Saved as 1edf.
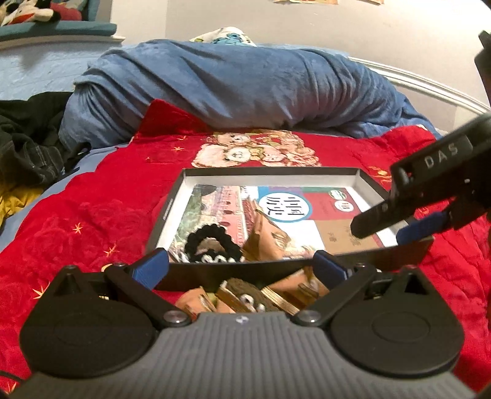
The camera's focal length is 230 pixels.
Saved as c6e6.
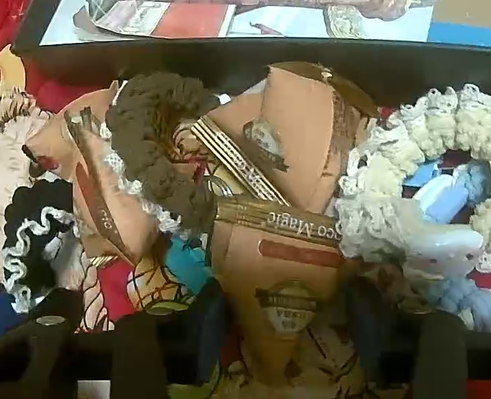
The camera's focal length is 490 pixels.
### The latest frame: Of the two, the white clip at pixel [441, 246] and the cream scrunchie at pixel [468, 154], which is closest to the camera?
white clip

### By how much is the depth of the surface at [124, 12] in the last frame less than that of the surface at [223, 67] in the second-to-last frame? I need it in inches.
13.6

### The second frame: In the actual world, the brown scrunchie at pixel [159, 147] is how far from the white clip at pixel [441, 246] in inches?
3.9

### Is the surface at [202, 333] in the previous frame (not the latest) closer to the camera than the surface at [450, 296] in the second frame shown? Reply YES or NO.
YES.

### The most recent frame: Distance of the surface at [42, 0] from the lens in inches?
9.1

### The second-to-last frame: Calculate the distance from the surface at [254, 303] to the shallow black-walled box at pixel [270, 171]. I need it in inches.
10.5

